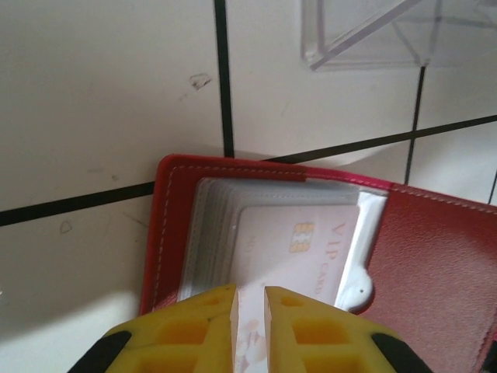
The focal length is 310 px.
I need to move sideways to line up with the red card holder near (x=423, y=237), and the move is 7 cm right.
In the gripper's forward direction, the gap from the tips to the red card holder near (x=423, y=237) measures 4 cm.
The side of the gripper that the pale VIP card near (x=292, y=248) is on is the right.
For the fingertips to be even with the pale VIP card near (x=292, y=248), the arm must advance 2 cm.
